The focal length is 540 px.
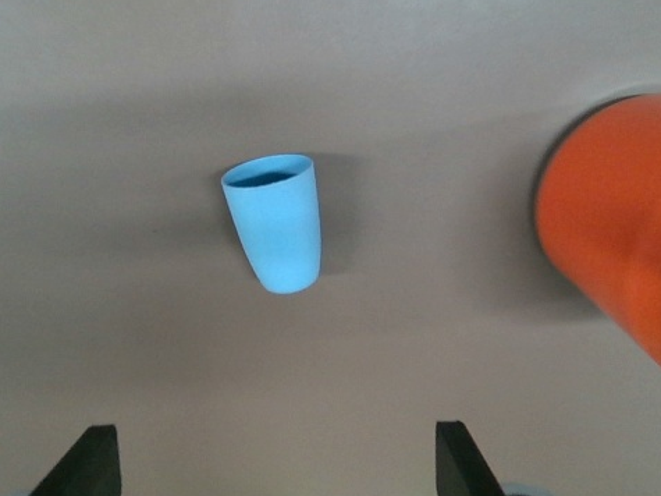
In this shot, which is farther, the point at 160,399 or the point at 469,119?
the point at 160,399

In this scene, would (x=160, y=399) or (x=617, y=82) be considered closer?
(x=617, y=82)

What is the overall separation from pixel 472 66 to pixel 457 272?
186mm

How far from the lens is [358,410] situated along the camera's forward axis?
1.888 ft

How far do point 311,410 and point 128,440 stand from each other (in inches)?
8.20

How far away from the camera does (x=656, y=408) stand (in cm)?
57.3

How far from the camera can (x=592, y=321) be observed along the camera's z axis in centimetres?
53.1

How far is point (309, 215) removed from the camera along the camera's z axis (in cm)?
45.1

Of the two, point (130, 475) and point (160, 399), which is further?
point (130, 475)

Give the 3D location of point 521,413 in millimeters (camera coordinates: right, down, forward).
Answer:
(200, 173, 575)

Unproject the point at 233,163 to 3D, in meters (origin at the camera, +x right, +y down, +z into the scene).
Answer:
(-0.086, -0.074, 0.470)

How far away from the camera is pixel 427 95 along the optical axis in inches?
17.58

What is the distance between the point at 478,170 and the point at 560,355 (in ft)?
0.710

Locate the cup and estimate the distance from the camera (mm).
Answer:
[274, 225], 439 mm

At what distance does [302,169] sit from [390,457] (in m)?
0.342

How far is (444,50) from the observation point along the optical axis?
1.419 ft

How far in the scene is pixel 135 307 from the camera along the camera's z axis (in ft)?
1.731

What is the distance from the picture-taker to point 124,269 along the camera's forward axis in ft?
1.678
